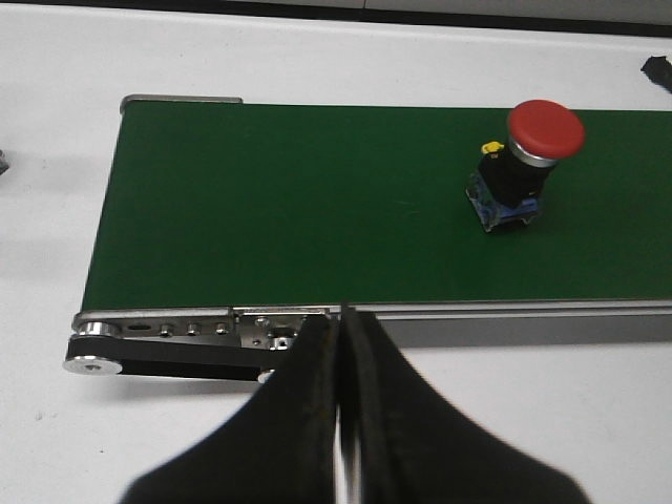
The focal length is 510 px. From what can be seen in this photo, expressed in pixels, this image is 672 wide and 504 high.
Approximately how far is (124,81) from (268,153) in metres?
0.20

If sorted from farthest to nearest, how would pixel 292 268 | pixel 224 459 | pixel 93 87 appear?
pixel 93 87
pixel 292 268
pixel 224 459

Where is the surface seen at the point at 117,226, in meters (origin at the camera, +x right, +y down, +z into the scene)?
(-0.126, -0.001, 0.297)

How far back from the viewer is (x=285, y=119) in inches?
13.81

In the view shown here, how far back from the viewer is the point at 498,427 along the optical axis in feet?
1.06

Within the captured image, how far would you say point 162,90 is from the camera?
0.45 meters

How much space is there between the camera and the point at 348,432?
10.7cm

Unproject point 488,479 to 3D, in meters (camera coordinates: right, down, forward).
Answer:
(0.018, 0.029, 0.060)

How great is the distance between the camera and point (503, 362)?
346 millimetres

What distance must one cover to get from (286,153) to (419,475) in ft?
0.95

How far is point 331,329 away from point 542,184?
21.6cm

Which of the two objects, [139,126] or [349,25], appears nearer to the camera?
[139,126]

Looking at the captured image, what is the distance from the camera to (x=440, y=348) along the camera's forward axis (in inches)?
13.67

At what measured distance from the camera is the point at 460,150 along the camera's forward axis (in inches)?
13.79

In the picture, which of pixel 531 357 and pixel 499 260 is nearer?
pixel 499 260

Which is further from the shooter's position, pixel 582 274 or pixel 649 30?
pixel 649 30

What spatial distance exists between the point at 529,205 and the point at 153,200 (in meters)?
0.22

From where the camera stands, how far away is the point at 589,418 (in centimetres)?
33.1

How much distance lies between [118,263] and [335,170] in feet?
0.46

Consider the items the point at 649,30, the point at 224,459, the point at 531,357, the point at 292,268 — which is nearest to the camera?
the point at 224,459

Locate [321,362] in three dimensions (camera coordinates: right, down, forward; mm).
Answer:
(-3, 24, 94)

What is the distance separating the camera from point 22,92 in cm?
43.2

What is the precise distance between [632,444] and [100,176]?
16.18 inches
